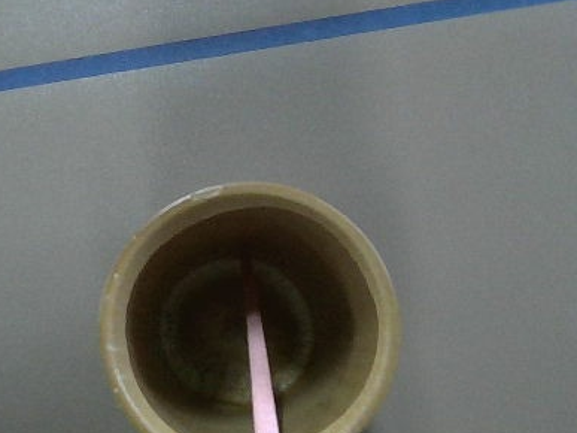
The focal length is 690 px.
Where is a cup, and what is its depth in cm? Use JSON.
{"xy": [170, 327], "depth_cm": 30.1}
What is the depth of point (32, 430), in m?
0.32
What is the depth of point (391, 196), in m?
0.33
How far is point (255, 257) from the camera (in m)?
0.29
